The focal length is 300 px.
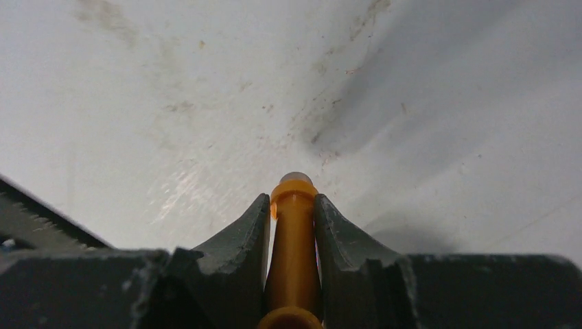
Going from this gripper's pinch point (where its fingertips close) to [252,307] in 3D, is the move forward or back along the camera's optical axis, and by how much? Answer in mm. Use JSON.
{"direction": "back", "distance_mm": 66}

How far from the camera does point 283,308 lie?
0.084m

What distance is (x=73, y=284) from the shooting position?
32mm

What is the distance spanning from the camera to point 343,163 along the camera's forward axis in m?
0.185

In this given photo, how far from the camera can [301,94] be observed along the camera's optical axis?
6.57 inches

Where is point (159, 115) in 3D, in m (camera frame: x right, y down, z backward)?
(-0.083, -0.031, -0.183)

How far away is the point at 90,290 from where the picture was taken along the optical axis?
32 mm

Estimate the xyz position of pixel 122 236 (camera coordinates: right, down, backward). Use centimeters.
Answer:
(-14.0, 5.8, -24.1)

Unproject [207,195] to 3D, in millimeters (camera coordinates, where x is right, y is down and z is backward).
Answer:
(-61, 21, -210)

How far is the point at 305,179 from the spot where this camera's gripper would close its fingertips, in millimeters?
20

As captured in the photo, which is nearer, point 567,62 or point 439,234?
point 567,62

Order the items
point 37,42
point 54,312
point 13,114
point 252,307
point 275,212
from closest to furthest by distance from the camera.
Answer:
point 54,312
point 252,307
point 275,212
point 37,42
point 13,114

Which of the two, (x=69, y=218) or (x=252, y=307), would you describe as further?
(x=69, y=218)

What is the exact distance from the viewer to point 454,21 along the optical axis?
141 millimetres

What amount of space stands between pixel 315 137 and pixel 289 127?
0.016 metres

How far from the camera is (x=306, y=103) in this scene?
0.554 feet

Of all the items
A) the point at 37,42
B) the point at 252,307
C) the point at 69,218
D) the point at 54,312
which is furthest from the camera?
the point at 69,218

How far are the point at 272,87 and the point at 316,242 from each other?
91mm

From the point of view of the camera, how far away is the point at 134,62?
0.169 metres

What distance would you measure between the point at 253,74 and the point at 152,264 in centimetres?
14.3

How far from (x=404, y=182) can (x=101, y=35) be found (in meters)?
0.198

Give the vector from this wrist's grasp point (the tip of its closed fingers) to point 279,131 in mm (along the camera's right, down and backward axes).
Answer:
(-8, -38, -30)

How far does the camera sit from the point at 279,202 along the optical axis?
145mm

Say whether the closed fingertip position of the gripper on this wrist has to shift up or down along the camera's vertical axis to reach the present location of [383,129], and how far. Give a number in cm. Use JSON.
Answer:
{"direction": "up", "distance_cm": 3.9}

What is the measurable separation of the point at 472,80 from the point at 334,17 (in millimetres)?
79

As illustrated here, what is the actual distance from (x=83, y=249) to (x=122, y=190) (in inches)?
3.28

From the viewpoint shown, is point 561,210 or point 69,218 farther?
point 69,218
